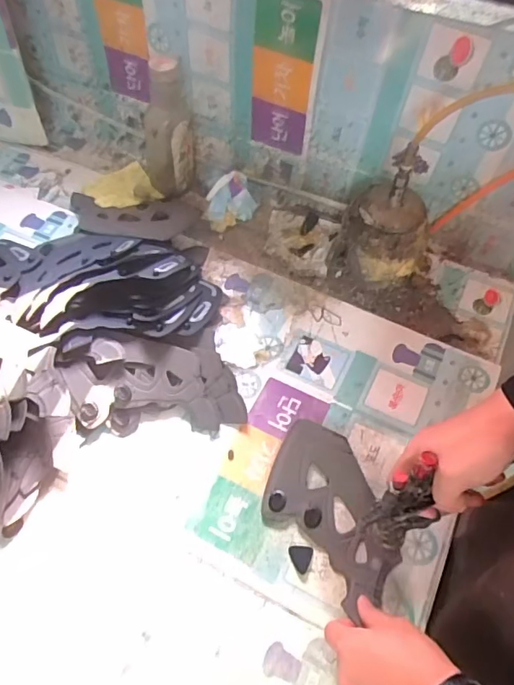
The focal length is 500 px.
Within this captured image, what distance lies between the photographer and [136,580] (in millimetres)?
529

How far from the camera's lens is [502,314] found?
0.728 meters

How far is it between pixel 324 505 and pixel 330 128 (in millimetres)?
514

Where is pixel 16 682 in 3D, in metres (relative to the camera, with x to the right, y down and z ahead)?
(-0.227, 0.321, 0.476)

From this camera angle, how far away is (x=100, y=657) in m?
0.491

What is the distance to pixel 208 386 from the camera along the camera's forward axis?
2.063 ft

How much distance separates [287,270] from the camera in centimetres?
75.5

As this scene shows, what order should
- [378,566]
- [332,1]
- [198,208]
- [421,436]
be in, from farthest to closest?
1. [198,208]
2. [332,1]
3. [378,566]
4. [421,436]

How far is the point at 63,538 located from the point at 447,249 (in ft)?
2.163

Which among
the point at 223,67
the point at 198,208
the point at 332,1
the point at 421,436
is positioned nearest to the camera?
the point at 421,436

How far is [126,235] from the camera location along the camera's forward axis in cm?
75.2

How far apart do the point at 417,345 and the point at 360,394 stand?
117 millimetres

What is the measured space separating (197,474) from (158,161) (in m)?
0.487

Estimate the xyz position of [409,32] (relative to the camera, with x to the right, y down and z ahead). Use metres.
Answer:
(0.176, -0.359, 0.582)

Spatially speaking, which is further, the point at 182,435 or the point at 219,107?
the point at 219,107

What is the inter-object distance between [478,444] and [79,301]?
50.2 centimetres

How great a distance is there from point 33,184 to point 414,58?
0.633 m

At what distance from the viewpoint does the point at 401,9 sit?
563 millimetres

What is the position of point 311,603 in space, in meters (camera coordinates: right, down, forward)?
(0.056, 0.269, 0.519)

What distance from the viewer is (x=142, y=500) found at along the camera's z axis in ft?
1.896

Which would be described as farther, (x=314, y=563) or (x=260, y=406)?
(x=260, y=406)

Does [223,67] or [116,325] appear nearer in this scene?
[116,325]

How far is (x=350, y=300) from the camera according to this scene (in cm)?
72.5
